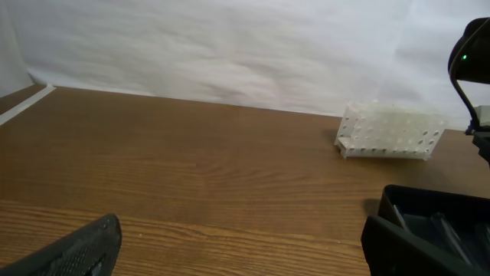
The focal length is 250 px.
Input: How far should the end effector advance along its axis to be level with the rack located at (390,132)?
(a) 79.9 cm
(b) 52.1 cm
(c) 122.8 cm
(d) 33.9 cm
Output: (d) 33.9 cm
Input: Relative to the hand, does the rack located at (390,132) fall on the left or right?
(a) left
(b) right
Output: (b) right
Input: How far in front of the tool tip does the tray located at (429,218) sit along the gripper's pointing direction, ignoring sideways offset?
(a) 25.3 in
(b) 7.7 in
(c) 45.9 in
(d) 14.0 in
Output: (b) 7.7 in
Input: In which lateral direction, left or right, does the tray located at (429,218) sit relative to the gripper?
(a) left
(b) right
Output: (b) right
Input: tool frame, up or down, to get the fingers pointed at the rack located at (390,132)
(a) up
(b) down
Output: (b) down
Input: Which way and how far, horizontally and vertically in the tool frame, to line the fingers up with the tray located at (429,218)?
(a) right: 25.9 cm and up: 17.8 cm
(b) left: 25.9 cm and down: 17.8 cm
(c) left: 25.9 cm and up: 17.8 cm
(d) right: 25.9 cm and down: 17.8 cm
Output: (d) right: 25.9 cm and down: 17.8 cm
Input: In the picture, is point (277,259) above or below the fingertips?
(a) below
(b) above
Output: (a) below
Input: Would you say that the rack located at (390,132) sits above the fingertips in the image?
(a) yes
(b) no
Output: (a) yes
